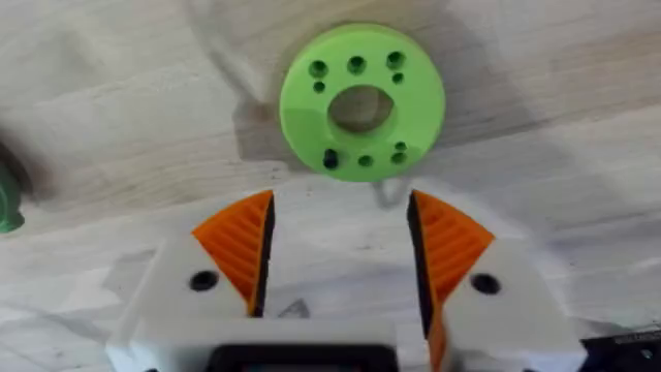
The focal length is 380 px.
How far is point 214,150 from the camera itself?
241 millimetres

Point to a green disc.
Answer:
(362, 99)

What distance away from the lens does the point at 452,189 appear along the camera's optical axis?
0.837 ft

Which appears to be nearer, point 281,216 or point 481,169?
point 481,169

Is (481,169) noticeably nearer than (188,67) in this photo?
No

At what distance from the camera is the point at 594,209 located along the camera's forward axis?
263 mm

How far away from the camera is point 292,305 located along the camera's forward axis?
1.106ft

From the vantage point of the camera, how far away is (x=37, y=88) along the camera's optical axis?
0.718 feet

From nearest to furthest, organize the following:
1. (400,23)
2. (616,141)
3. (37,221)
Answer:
(400,23) → (616,141) → (37,221)

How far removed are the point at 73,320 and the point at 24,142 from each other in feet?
0.664

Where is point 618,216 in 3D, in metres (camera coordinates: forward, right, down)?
(0.266, 0.200, 0.025)

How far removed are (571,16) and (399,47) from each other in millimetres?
91

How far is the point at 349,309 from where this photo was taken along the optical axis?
338mm

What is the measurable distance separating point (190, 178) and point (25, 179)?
11.5 centimetres

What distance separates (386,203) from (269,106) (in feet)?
0.341

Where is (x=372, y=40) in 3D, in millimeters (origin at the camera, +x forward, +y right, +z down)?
(179, 18, -66)

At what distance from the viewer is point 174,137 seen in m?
0.237

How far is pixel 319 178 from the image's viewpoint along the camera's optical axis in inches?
9.94
